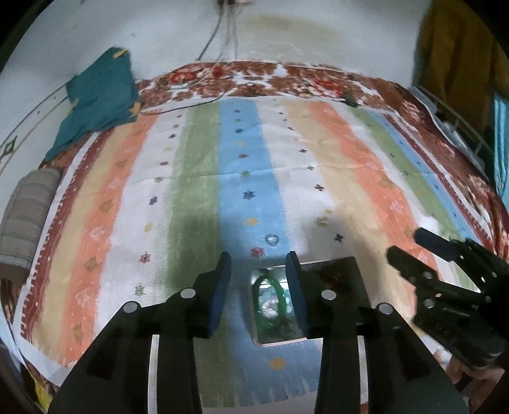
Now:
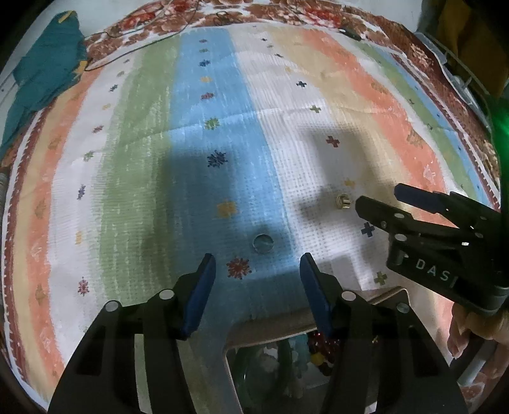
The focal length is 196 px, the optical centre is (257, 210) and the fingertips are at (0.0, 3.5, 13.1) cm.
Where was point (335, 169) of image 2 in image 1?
[320, 204]
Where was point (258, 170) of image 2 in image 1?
[272, 202]
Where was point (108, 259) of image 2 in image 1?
[174, 241]
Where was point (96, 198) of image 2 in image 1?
[167, 206]
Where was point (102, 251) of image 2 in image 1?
[170, 235]
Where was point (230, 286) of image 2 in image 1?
[251, 262]
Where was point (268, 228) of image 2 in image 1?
[276, 233]
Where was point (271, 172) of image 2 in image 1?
[279, 204]
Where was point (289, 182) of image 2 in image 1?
[290, 209]
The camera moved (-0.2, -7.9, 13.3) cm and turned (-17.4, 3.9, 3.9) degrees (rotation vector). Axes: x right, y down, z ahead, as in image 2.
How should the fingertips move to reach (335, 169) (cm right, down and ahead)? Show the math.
Match in image 1: (320, 204)
Lens distortion: small
Without the rotation = (320, 204) rotated by (17.4, -3.9, -3.9) degrees = (306, 139)
Shift in y = 139 - 169 = -30 px
Pixels from centre = 139 - 210 = -71 px
Depth = (focal length · move down - pixels from centre · move ahead) / shift = (196 · (-7.9) - (-71) · 13.3) / (-30) = (-1548.4 - (-944.3)) / (-30) = -604.1 / (-30) = 20.1 cm
Right of the camera ≈ 8.6 cm
Down from the camera ≈ -4.5 cm
From the fingertips = (right, down, depth) - fingertips = (8.6, -4.5, 20.1) - (0.0, 3.5, 13.1) = (8.6, -8.0, 7.0) cm
Between the fingers? no
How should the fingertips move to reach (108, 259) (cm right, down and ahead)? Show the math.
Match in image 1: (174, 241)
Lens distortion: too large to triangulate
Depth ≈ 15.6 cm
Right of the camera ≈ -15.6 cm
Down from the camera ≈ 5.1 cm
From the fingertips = (right, down, depth) - fingertips = (-15.6, 5.1, 15.6) - (0.0, 3.5, 13.1) = (-15.6, 1.6, 2.5) cm
Between the fingers? no
